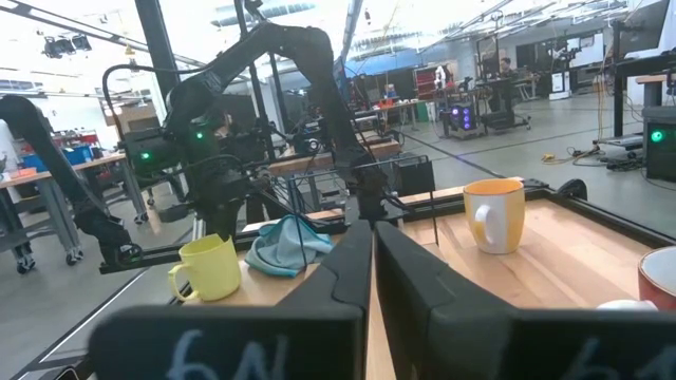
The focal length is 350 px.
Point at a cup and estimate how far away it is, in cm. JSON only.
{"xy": [493, 195], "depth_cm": 51.0}
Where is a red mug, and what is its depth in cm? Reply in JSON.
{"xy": [658, 262], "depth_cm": 25.2}
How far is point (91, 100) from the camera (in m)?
3.876
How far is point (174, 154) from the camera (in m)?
0.539
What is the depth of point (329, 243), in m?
0.643
